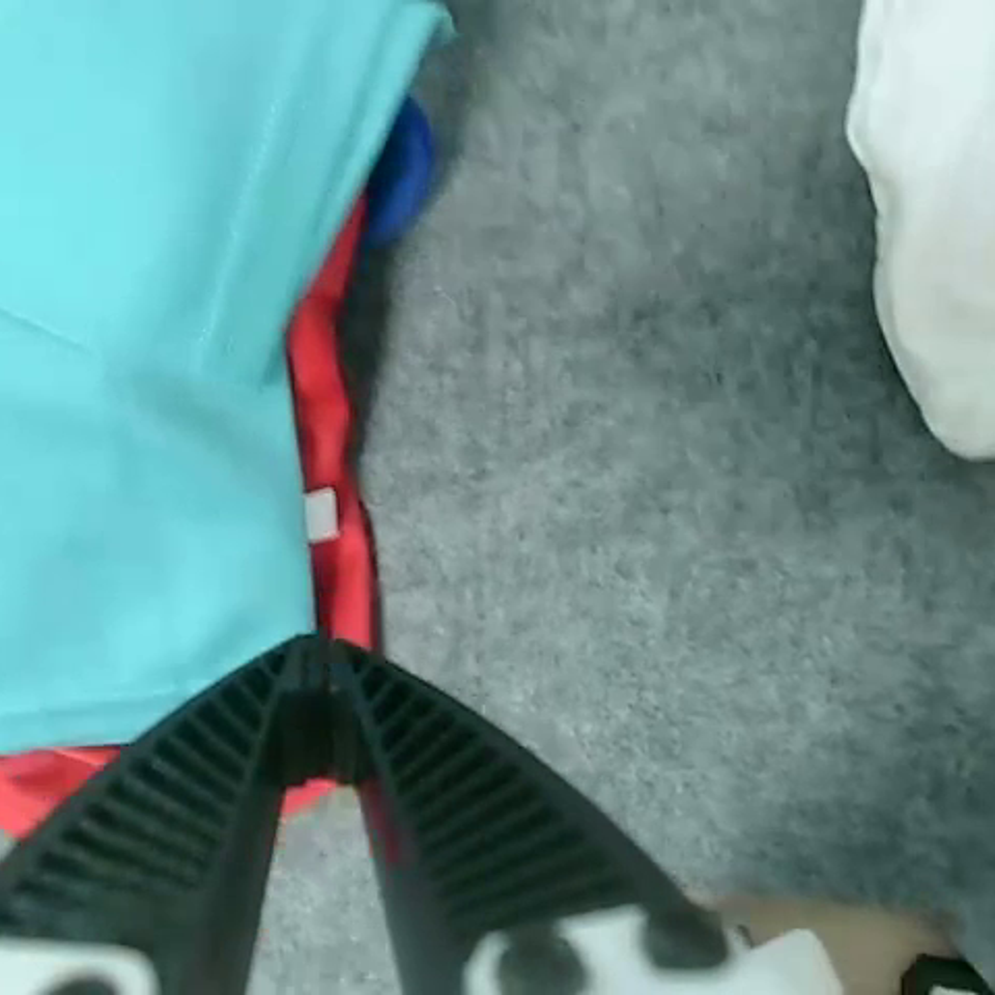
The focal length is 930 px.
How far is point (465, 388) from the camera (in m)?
0.26
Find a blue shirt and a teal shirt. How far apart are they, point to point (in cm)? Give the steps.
Blue shirt: at (405, 156), depth ~ 22.8 cm
Teal shirt: at (77, 396), depth ~ 21.4 cm
Offset in the image plane ~ 9.6 cm
Depth offset = 22.8 - 21.4 = 1.4 cm
Total distance = sqrt(offset in the image plane**2 + depth offset**2) = sqrt(9.6**2 + 1.4**2) = 9.7 cm
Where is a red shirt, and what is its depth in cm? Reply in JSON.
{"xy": [338, 488], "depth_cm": 25.3}
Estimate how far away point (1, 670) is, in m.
0.25
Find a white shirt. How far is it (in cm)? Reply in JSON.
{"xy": [967, 231], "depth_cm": 21.0}
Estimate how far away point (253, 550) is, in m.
0.24
